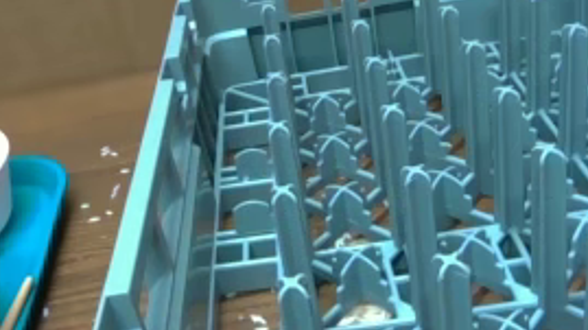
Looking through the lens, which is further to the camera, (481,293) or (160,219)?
(481,293)

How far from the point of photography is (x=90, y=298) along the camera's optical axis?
387mm

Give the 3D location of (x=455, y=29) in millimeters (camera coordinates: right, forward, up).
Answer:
(102, 449, 86)

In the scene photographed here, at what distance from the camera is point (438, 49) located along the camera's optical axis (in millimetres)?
483

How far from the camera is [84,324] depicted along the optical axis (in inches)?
14.63

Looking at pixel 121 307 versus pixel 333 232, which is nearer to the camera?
pixel 121 307

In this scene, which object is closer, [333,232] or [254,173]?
[333,232]

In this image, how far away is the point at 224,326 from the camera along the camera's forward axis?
1.167 feet

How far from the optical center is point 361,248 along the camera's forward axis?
35.2cm

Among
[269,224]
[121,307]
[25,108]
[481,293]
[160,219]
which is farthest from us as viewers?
[25,108]

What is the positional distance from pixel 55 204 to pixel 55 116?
159mm

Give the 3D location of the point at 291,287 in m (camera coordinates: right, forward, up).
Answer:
(-0.001, 0.247, -0.041)

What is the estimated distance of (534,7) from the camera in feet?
1.46

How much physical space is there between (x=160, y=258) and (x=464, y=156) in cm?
23.3

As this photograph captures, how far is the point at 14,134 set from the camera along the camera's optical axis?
0.57 meters

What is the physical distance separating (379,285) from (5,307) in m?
0.20

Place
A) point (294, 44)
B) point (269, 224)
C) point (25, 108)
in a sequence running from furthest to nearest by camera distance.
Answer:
point (25, 108), point (294, 44), point (269, 224)

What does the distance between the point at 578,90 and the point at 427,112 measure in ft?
0.35

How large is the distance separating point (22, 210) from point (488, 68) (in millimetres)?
301

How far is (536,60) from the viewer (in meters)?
0.45

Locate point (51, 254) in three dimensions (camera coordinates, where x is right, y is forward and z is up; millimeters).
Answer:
(-145, 425, -53)

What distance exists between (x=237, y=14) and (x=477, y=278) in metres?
0.26

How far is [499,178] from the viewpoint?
364mm
